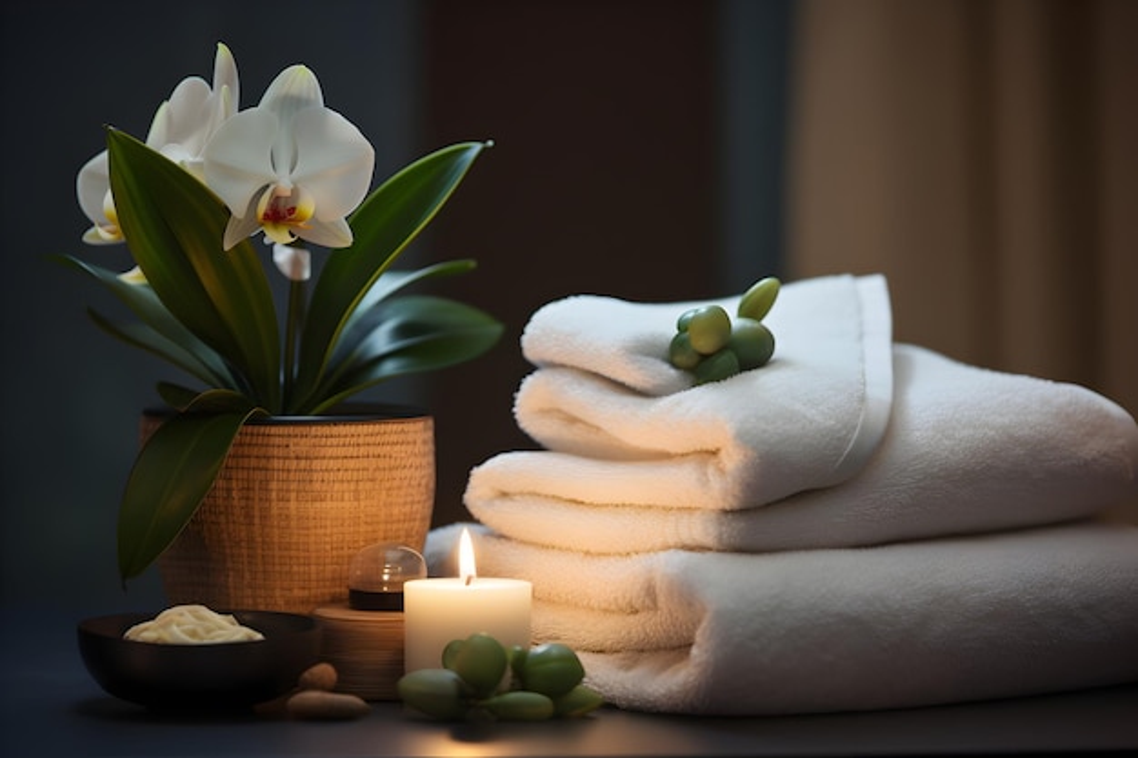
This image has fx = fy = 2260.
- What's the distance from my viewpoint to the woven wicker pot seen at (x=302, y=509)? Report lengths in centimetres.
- 125.3 centimetres
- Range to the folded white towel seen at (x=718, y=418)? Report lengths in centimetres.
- 115.5 centimetres
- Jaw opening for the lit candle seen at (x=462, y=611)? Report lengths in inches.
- 2.7 inches
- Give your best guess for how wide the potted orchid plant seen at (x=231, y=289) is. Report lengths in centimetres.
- 24.2 centimetres
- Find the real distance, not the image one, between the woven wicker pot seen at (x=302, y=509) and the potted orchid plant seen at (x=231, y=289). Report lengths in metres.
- 0.131 metres
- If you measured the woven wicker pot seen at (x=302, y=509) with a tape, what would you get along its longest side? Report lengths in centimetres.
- 17.2 centimetres
